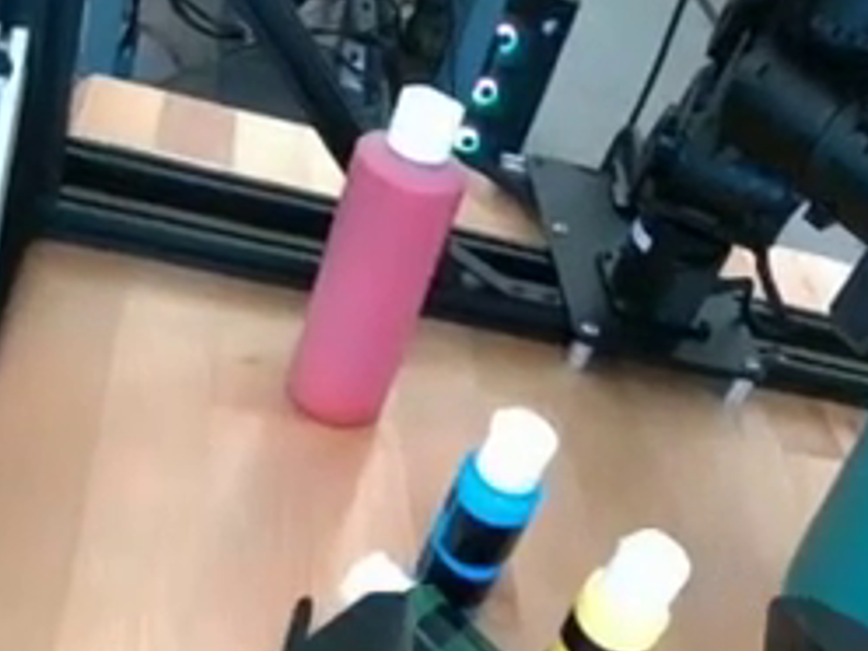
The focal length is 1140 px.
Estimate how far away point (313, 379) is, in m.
0.54
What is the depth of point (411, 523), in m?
0.52
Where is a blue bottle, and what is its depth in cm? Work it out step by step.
Pixel: (488, 509)
Edge pixels: (451, 488), (526, 525)
Span in the image = √((526 - 451)² + (525 - 488)²) = 84 px
Actual span ≈ 3.3 cm
Distance from the camera = focal length × actual span / span in the image = 1140 × 3.3 / 84 = 44.8 cm
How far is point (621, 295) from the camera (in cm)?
67.6
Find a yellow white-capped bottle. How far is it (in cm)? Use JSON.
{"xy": [621, 614], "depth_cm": 40.8}
